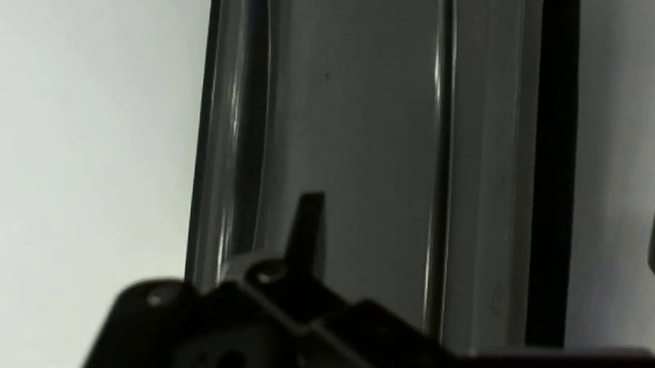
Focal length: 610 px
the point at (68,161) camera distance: 67.8 cm
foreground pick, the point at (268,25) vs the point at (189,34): the point at (268,25)
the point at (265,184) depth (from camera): 61.1 cm
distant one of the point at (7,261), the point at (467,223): the point at (7,261)
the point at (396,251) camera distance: 35.1 cm
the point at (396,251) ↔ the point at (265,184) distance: 28.1 cm
